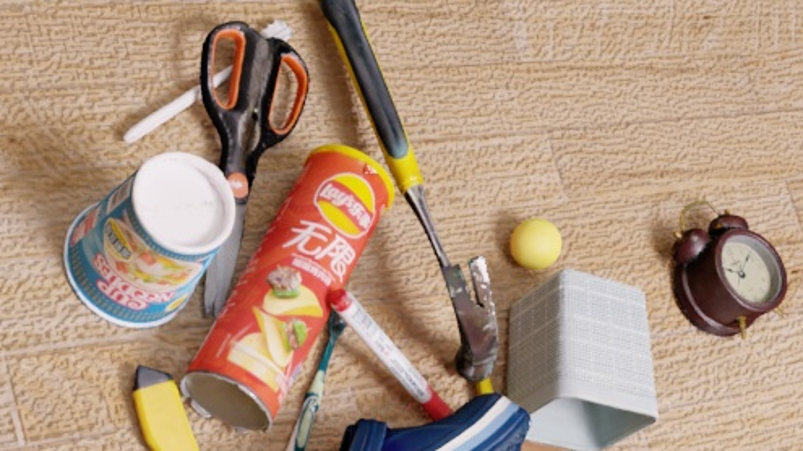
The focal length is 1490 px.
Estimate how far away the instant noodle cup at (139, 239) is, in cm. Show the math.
Edge pixels: (81, 301), (229, 183)
True size: about 12.6 cm
Size in pixels = sqrt((229 - 81)^2 + (301 - 183)^2) = 189 px
Depth = focal length * true size / size in pixels = 1490 * 12.6 / 189 = 99.3 cm
